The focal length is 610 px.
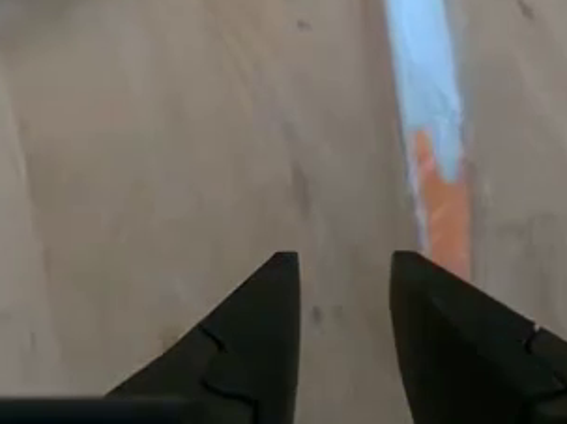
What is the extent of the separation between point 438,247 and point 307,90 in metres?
0.045

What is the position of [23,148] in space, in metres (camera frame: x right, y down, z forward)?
(-0.060, -0.015, 0.140)

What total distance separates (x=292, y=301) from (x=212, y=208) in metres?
0.053

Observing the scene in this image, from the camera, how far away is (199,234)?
0.452ft

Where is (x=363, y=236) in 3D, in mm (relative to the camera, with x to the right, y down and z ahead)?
(18, 5, 136)

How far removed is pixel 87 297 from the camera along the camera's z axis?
0.140m

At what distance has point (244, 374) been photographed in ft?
0.210

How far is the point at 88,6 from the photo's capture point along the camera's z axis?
0.138 meters

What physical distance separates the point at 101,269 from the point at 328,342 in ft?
0.176

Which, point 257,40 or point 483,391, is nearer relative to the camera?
point 483,391

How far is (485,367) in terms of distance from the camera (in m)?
0.068

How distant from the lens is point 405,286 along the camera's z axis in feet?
0.317

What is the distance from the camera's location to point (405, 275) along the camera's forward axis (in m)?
0.098

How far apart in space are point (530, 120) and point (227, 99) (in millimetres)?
68

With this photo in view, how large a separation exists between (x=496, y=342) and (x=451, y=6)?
88 mm

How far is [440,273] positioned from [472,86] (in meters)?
0.057

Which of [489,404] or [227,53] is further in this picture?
[227,53]

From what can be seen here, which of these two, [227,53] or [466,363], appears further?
[227,53]

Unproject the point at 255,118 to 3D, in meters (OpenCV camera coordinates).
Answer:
(-0.006, -0.021, 0.137)

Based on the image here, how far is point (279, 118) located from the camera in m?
0.136

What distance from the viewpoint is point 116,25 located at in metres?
0.138
